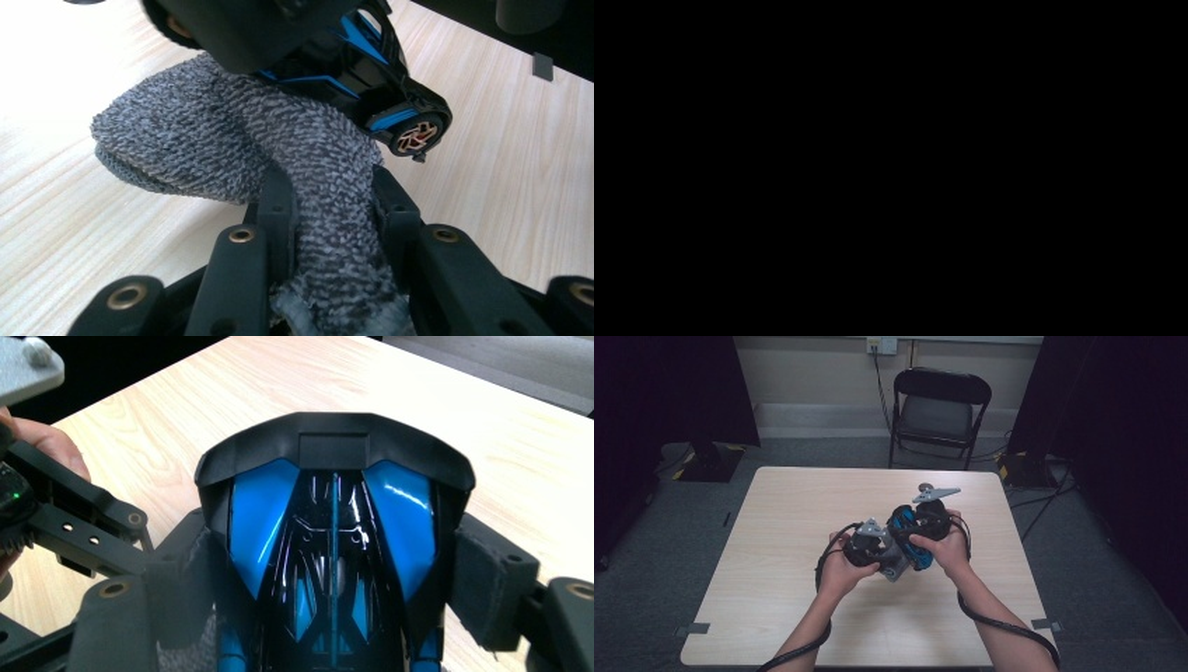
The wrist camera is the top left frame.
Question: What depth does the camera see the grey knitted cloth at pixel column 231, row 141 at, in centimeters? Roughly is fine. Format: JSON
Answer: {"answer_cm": 9}

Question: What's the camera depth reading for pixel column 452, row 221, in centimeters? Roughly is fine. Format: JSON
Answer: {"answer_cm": 22}

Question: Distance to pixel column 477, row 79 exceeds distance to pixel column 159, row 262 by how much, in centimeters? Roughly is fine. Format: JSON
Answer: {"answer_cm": 14}

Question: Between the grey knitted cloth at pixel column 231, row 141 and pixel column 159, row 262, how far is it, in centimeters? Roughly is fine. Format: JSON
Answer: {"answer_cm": 12}

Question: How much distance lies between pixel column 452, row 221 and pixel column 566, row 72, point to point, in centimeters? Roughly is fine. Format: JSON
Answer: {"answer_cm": 28}

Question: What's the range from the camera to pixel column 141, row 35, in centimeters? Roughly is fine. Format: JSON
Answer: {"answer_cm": 27}

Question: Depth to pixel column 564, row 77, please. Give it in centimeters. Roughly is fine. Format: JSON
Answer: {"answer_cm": 34}

